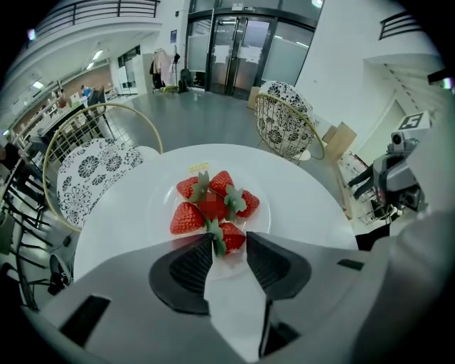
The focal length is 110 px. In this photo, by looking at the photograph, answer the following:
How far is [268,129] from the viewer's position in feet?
1.800

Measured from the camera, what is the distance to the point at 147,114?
178.5 cm

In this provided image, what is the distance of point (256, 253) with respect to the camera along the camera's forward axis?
0.079m

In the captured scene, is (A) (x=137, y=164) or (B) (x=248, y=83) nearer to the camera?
(A) (x=137, y=164)

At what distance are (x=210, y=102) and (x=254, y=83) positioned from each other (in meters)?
1.363

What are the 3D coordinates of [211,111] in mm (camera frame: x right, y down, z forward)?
(-356, -1489, 2038)

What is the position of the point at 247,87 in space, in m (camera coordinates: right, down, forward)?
(0.538, -2.687, 2.492)

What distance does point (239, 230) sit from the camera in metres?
0.102

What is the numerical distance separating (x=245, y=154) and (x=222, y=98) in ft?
10.966

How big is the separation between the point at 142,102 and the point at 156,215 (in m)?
3.889

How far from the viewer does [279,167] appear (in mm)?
205

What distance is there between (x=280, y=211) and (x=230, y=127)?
190.2 centimetres

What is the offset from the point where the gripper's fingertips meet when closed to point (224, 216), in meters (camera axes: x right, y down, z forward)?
(-0.012, -0.016, 0.002)

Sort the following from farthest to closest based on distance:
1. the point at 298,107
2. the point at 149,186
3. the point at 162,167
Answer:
the point at 298,107, the point at 162,167, the point at 149,186

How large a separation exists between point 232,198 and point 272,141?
0.585 meters

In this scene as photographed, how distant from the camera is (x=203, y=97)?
98.74 inches

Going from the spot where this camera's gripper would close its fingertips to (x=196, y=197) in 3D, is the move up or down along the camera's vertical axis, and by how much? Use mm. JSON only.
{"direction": "up", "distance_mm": 36}

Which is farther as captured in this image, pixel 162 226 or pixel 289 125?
pixel 289 125

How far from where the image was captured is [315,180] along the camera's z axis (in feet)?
0.671

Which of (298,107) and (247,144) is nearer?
(298,107)

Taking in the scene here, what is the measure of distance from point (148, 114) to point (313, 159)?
11.255ft

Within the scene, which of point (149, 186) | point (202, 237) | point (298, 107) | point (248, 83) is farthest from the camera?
point (248, 83)

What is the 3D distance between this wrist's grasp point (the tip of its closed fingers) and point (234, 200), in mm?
33

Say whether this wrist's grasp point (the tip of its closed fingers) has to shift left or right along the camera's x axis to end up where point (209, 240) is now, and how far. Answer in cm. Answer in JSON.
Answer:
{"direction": "left", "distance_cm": 2.5}

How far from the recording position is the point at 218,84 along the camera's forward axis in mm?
2670

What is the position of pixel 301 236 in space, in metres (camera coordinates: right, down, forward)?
(0.104, 0.079, 0.127)

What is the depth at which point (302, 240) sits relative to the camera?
0.124m
